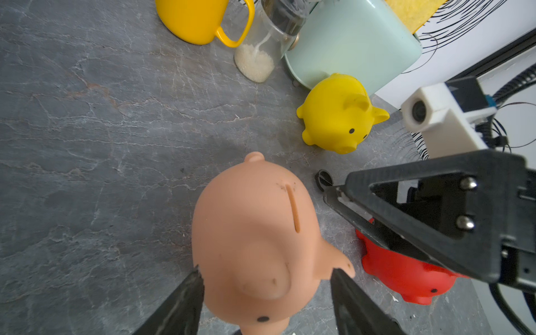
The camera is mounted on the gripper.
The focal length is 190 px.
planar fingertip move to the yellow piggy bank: 102 mm right / 35 mm up
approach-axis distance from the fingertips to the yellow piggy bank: 210 mm
